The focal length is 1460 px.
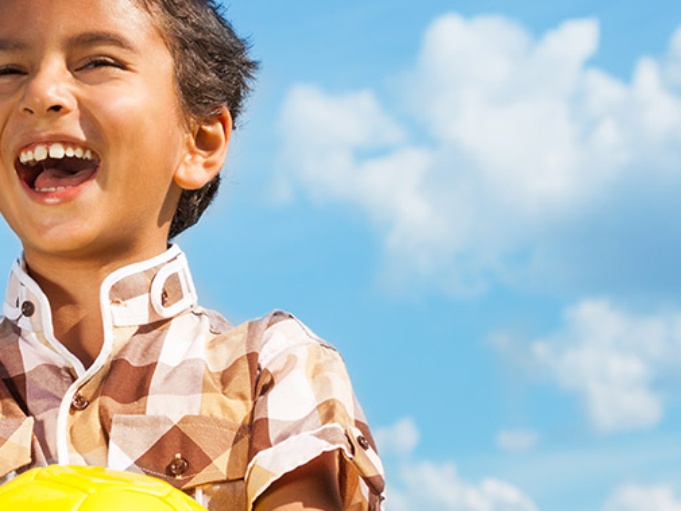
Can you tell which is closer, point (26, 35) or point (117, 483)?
point (117, 483)

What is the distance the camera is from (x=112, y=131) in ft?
9.75

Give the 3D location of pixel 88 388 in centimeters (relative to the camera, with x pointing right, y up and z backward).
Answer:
(-52, -27, -295)

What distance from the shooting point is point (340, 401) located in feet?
9.39

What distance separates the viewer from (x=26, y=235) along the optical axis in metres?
3.02

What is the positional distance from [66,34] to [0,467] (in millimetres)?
897

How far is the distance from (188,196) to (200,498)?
940 mm

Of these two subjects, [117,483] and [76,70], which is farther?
[76,70]

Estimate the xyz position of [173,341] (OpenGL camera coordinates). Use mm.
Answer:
(-350, -180, -3035)

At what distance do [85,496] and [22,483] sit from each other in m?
0.14

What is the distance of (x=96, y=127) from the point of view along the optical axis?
2968 millimetres

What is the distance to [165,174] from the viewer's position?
10.2ft

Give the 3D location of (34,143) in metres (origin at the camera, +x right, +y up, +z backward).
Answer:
(-0.62, 0.23, -2.94)

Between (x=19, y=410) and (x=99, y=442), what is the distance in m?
0.20

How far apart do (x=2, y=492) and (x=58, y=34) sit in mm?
1016

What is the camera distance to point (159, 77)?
10.2 feet

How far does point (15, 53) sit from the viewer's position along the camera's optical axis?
3023 millimetres

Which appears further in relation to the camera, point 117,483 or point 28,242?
point 28,242

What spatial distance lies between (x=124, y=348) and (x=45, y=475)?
1.83 ft

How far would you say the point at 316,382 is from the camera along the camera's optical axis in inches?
115

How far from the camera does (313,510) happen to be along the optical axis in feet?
8.79
